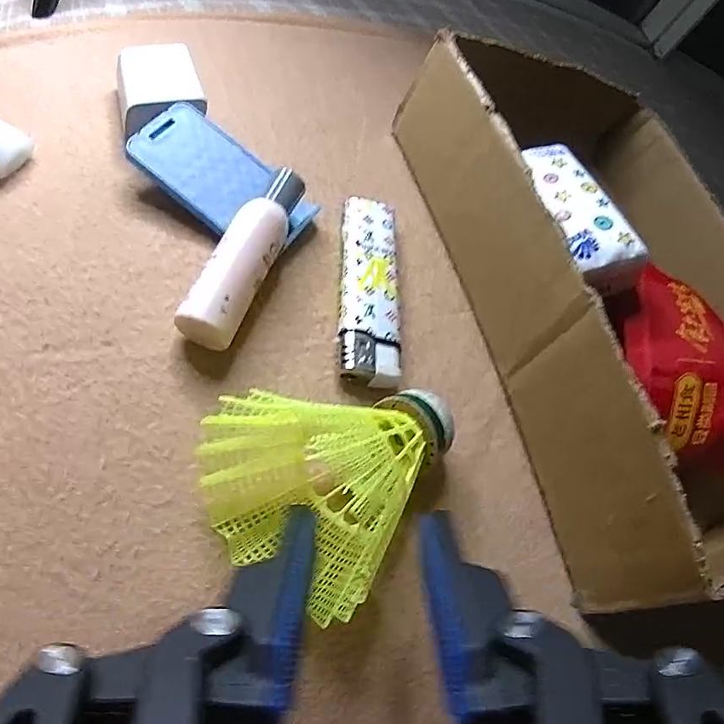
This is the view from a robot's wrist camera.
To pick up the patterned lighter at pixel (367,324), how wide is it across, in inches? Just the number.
0.9
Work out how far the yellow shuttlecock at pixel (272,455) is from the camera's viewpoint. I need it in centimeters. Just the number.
13.3
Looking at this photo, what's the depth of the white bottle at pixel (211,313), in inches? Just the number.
6.6
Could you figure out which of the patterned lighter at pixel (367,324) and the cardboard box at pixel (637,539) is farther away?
patterned lighter
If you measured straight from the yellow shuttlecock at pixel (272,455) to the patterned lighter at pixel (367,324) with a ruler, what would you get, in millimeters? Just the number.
80
